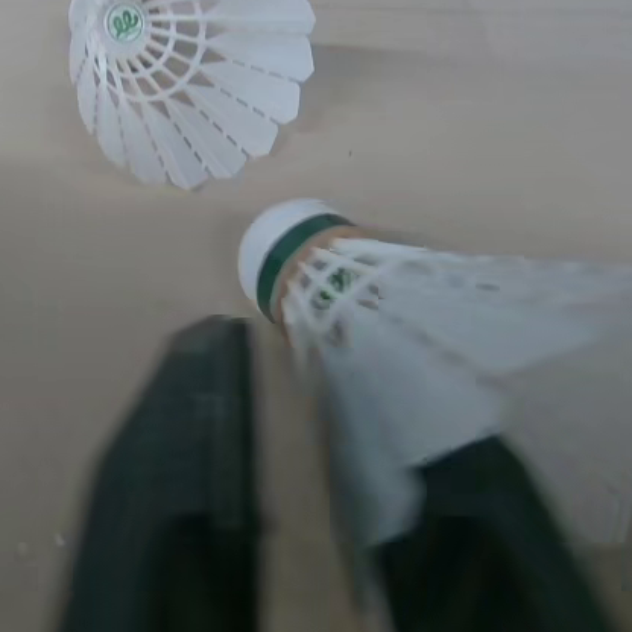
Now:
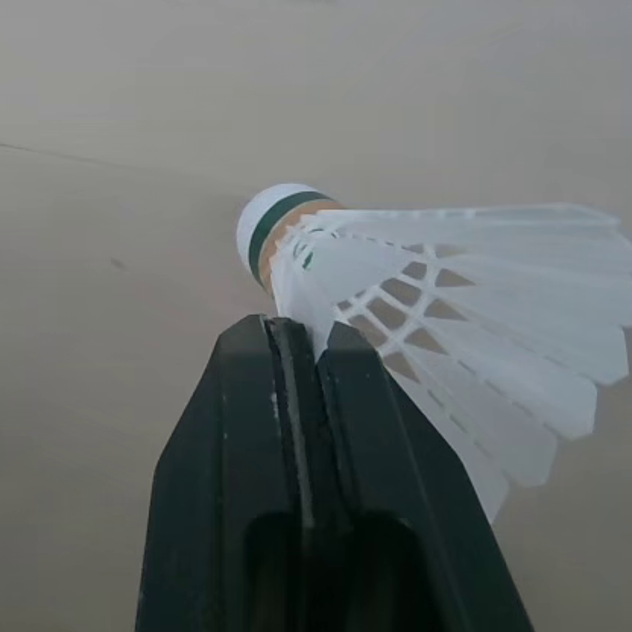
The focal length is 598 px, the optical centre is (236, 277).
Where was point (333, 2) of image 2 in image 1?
out of view
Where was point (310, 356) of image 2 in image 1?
on the gripper
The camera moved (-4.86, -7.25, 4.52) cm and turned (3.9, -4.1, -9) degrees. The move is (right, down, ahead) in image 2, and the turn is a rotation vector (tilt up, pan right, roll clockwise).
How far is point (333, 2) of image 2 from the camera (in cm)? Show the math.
Match in image 1: out of view, so can't triangulate
Depth ≈ 29.8 cm
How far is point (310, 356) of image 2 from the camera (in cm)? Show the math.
Match in image 1: it moves with the camera, so can't triangulate
Depth ≈ 7.7 cm
